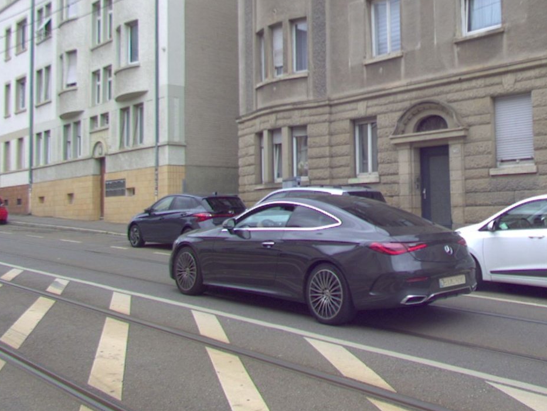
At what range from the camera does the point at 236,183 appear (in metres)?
25.2

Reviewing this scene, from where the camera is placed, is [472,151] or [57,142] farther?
[57,142]

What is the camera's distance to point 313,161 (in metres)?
17.2

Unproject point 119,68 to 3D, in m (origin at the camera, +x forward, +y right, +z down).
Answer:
(26.14, -6.41, -5.70)

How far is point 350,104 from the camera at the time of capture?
1621 cm

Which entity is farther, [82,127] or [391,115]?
[82,127]

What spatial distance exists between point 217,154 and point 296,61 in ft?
24.4

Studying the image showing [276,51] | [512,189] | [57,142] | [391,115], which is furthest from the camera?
[57,142]

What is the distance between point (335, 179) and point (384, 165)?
191 cm

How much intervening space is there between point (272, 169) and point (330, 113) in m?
2.78

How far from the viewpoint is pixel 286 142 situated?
17791 millimetres

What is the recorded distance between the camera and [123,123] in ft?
86.5

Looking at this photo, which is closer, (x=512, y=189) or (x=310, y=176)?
(x=512, y=189)

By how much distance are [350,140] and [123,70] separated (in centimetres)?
1240

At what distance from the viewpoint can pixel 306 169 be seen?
1762 cm

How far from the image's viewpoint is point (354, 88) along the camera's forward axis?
635 inches

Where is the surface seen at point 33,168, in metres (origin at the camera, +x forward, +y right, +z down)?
(34.14, -12.65, -2.00)

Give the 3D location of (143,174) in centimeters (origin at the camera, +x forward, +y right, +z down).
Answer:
(2448, -503, -122)

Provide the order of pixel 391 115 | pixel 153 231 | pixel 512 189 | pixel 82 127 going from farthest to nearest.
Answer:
pixel 82 127 → pixel 153 231 → pixel 391 115 → pixel 512 189

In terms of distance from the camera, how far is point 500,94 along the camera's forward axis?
12.5m

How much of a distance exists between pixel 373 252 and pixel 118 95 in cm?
2141

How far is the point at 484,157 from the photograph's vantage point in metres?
12.9

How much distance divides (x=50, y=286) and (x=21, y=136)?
27.8 m
